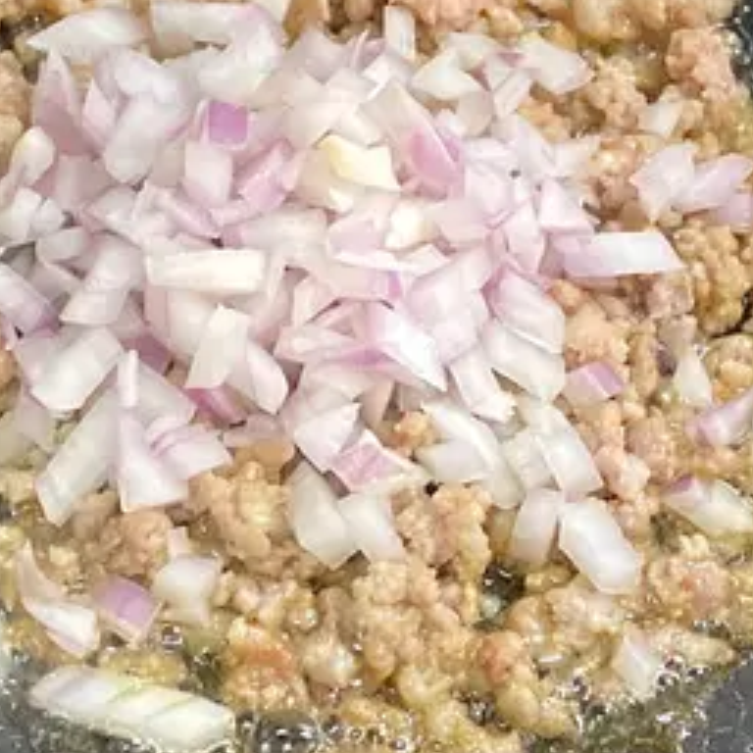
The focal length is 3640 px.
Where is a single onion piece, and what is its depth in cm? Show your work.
Position in the image: (133, 710)
Opposite edges: (33, 686), (227, 733)
Apparent span = sqrt((227 - 33)**2 + (733 - 686)**2) = 200 px
True span ~ 3.2 cm
Depth = focal length * true span / apparent span = 3640 * 3.2 / 200 = 58.2 cm
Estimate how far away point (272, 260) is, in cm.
59.4
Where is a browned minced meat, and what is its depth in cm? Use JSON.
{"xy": [448, 604], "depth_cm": 58.4}
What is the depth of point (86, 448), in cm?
59.3
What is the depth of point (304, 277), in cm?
59.5
